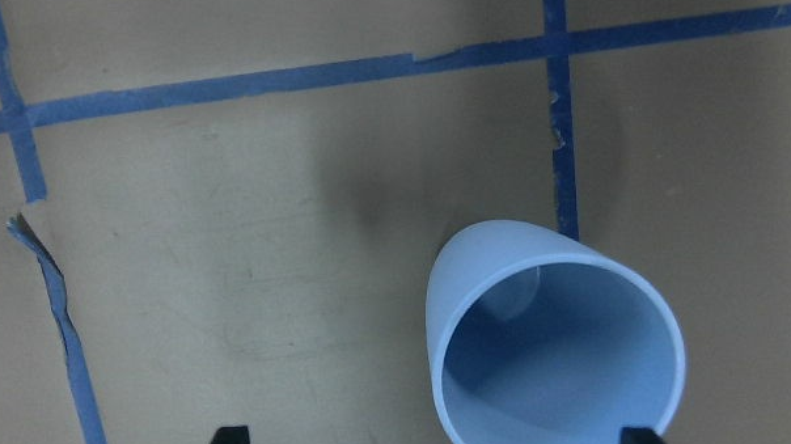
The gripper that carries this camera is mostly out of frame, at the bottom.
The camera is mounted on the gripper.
left or right of the jaws: the cup
Reply in plain English. Right, I think.
How much reach is still needed along the approach axis to get level with the cup? Reply in plain English. 10.4 cm or so.
